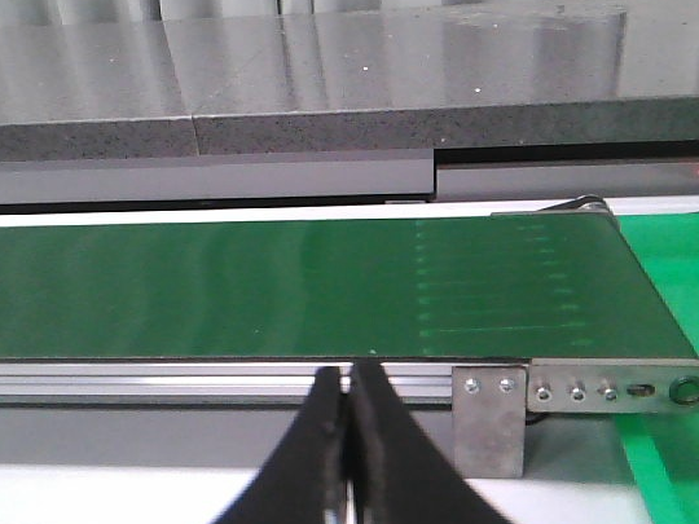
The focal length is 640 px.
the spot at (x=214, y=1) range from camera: 1185 mm
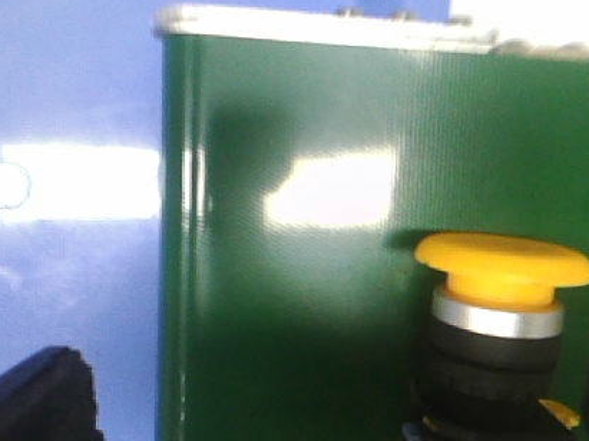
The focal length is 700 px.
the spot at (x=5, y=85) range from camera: 226 mm
